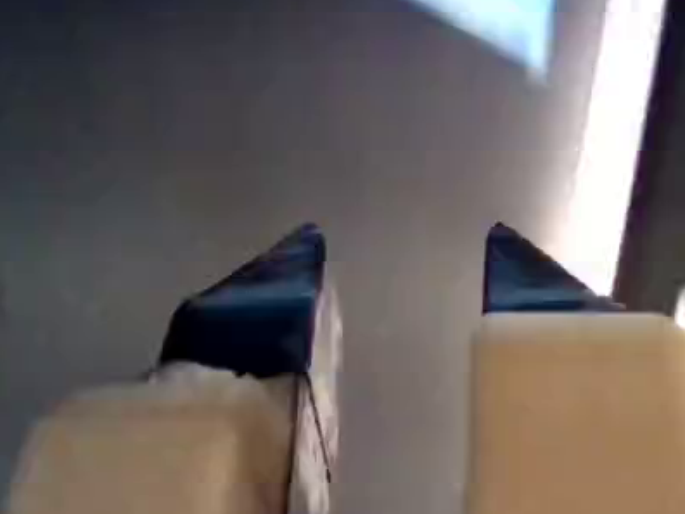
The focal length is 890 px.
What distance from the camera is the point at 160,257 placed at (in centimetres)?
28.2

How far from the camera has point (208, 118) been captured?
285 millimetres

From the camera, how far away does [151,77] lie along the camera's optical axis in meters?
0.267

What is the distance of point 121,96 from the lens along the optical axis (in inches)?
10.29

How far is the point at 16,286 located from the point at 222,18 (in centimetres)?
10.0

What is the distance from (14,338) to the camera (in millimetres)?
252

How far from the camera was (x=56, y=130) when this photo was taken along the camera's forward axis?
24.9 centimetres

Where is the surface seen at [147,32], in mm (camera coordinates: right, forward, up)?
(-54, 263, 62)

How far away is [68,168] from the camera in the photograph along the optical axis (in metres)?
0.254

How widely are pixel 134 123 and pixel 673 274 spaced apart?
0.419 metres

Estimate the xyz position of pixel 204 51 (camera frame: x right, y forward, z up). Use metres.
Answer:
(-0.041, 0.279, 0.061)

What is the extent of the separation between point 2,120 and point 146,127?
1.69 inches

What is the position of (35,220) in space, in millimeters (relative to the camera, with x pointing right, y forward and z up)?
(-82, 250, 9)

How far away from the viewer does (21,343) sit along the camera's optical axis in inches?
9.98

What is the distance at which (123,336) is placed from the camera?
0.909ft
